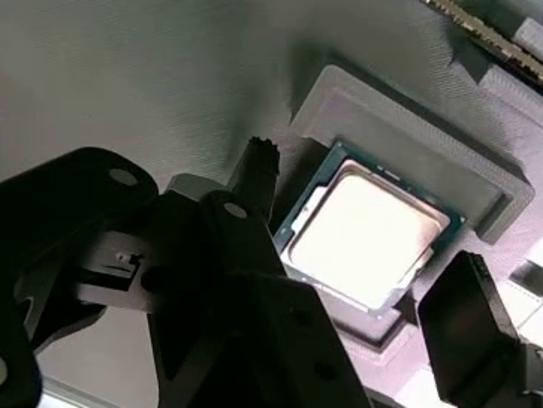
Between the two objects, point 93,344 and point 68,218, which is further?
point 93,344

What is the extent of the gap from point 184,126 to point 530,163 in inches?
3.38

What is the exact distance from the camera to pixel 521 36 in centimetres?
10.9

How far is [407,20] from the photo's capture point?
133mm

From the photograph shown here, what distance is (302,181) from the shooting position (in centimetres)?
14.8

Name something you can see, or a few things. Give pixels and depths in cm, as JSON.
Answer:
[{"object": "cpu", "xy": [362, 229], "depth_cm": 14.2}]

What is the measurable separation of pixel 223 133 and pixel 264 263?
0.057 meters

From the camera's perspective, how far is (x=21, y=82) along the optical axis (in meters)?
0.149

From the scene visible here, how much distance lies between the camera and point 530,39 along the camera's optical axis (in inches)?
4.31

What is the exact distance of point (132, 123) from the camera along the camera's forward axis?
0.494 ft

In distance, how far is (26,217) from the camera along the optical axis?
0.091 metres

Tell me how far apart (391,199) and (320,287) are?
31 mm

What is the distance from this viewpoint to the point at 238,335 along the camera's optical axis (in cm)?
8.7

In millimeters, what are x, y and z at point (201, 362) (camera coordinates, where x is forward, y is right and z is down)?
(96, -11, 26)

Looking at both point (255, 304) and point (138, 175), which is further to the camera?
point (138, 175)

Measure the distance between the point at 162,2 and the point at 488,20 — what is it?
72 mm

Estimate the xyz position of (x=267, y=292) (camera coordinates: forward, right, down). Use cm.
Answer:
(8.9, -0.1, 1.3)
